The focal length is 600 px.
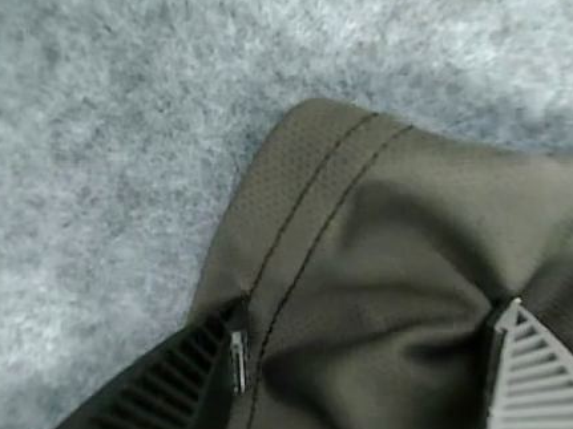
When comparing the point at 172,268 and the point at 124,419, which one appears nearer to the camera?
the point at 124,419

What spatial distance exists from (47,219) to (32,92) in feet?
0.083

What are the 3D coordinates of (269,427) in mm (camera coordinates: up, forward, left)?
(-45, 128, 4)

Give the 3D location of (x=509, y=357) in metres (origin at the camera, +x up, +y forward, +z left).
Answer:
(-0.024, 0.104, -0.038)

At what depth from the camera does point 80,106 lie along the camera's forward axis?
0.118m

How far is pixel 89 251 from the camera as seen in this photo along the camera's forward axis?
125 mm

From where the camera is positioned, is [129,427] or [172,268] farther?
[172,268]

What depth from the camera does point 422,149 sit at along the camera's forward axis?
117mm

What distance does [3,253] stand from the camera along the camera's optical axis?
4.87 inches

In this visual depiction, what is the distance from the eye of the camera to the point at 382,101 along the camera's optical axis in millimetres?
122

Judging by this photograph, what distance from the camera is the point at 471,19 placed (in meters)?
0.120

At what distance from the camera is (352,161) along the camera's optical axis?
0.117 meters

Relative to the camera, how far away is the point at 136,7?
114mm

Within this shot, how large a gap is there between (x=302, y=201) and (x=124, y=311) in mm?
45

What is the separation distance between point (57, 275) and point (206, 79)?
5.1 cm

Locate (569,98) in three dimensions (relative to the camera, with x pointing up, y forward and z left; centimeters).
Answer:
(2.3, 12.5, -5.7)

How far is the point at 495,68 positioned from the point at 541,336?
0.053 meters

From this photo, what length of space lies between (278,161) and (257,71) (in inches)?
0.71

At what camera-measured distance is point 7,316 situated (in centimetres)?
12.7

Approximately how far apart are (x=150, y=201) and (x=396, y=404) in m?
0.065

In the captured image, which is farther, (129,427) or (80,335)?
(80,335)
